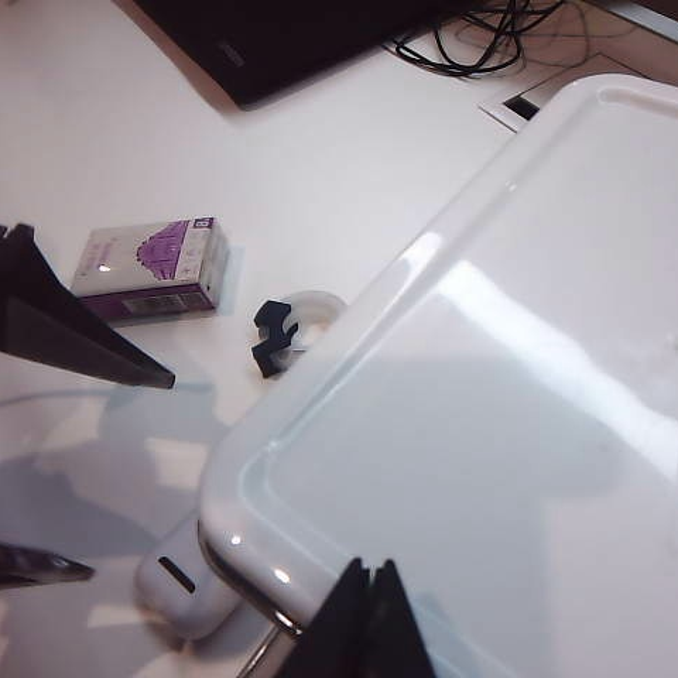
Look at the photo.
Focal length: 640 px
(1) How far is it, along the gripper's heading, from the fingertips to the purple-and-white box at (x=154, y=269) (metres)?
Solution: 0.257 m.
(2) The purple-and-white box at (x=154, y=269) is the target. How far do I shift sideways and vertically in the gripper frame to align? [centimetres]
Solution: Left by 15.1 cm; down by 7.2 cm.
